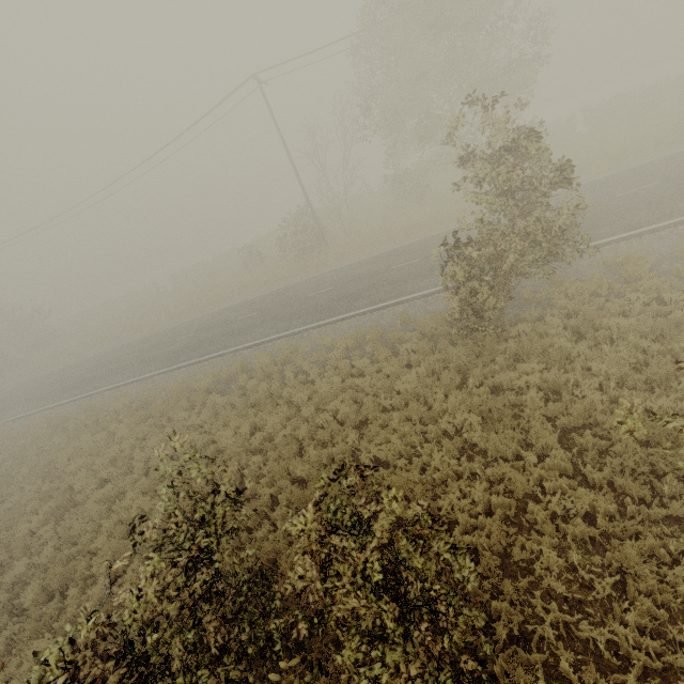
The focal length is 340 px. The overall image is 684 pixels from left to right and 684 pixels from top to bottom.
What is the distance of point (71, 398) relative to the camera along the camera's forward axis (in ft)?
71.4

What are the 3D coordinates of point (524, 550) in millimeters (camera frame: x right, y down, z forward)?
(3064, 3513, 5750)

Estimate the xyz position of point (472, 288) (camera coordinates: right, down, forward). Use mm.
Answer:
(3514, -1449, 9180)

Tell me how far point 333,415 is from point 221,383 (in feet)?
23.1

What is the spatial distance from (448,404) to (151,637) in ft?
23.4

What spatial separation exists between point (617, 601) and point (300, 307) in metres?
16.0

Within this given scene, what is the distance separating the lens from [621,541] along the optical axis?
557cm

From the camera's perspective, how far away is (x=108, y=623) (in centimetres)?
344

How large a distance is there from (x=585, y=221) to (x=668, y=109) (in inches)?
633

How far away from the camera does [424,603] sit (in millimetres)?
4047

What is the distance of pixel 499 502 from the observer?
6.57m

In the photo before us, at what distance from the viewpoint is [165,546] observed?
476 cm

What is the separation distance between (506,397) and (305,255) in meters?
20.0

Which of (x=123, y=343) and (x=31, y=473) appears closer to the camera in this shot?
(x=31, y=473)

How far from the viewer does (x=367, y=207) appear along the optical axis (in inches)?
1356

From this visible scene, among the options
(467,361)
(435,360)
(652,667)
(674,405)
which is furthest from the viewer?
(435,360)

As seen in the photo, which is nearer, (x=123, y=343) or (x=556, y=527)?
(x=556, y=527)

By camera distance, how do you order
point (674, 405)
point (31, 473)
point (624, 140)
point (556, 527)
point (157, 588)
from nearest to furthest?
point (157, 588) → point (556, 527) → point (674, 405) → point (31, 473) → point (624, 140)

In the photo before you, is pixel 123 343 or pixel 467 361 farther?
pixel 123 343

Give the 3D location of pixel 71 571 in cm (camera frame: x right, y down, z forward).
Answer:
(-745, 630, 940)
